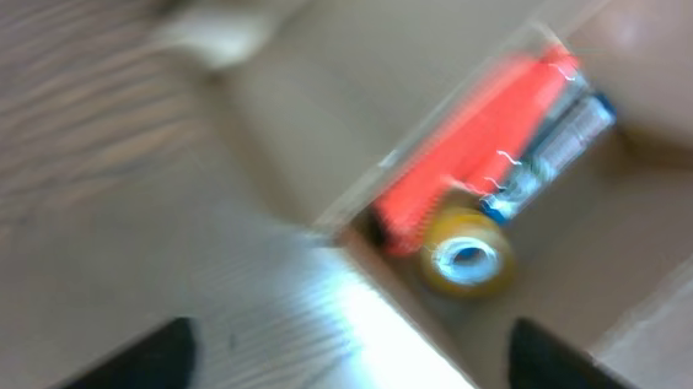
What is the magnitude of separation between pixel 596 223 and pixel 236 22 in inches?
10.62

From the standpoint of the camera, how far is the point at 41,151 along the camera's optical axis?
24.2 centimetres

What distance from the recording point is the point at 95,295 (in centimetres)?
26.3

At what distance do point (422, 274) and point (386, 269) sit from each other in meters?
0.028

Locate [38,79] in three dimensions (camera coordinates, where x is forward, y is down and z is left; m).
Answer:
(0.234, -0.068, 0.183)

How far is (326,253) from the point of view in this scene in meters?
0.274

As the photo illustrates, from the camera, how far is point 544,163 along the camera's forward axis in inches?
10.85

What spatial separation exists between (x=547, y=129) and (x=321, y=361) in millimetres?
228

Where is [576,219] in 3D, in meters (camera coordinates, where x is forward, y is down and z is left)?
(0.287, 0.018, -0.166)

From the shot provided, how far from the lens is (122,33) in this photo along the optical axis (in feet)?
0.768

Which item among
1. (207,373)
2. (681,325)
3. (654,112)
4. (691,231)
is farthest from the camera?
(681,325)

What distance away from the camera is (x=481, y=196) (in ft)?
0.900

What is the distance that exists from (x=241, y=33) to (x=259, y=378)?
0.774ft

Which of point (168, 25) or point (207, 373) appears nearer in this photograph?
point (168, 25)

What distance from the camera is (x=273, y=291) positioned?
275 mm

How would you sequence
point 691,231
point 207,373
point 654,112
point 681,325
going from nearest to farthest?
point 691,231, point 654,112, point 207,373, point 681,325

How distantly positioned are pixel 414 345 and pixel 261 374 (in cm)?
11.5

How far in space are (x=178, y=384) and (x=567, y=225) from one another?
28.1cm

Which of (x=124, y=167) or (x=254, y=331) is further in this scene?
(x=254, y=331)

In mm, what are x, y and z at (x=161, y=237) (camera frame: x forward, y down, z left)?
(260, 28, 121)

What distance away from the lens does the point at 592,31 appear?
0.241 metres

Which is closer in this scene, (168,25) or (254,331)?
(168,25)

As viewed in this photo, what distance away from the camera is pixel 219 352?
0.280 meters
